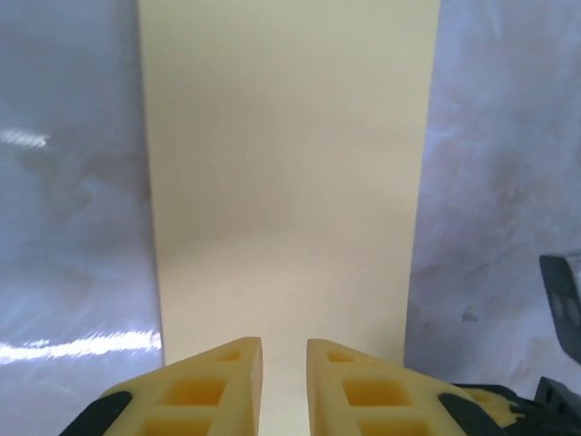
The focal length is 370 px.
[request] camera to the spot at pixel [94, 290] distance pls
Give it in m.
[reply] 0.115m
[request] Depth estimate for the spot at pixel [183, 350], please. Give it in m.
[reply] 0.133m
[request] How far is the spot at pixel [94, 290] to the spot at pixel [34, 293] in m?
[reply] 0.017m
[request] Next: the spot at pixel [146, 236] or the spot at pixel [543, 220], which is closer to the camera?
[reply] the spot at pixel [146, 236]
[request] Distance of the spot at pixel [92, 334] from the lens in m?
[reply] 0.118m
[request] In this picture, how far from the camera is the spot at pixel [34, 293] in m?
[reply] 0.108m
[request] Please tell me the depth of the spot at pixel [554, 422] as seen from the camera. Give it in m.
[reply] 0.115m
